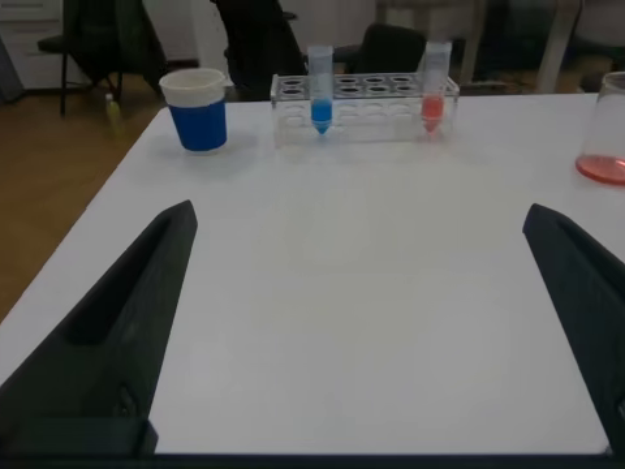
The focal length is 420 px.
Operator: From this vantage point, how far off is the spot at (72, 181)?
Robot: 1934 millimeters.
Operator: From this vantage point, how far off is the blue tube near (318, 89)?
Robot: 516 millimeters.
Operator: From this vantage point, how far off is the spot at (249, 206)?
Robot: 452 millimeters.
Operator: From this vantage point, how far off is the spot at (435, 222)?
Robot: 421 millimeters.
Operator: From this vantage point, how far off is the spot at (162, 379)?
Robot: 292 millimeters.
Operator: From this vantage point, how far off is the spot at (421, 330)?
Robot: 316 millimeters.
